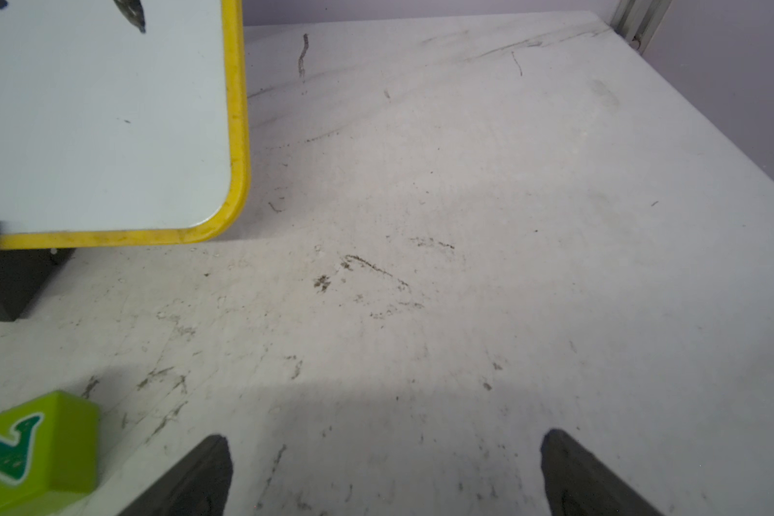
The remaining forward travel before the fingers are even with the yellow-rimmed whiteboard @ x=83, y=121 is 7.1 cm.
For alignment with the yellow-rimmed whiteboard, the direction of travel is left.
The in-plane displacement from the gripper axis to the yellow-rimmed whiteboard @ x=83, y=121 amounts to 11.5 cm to the left and 7.8 cm up.
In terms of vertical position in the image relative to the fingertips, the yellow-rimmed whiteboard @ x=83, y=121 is further up.
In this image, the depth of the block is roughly 9.4 cm.
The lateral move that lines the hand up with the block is 10.4 cm to the left.
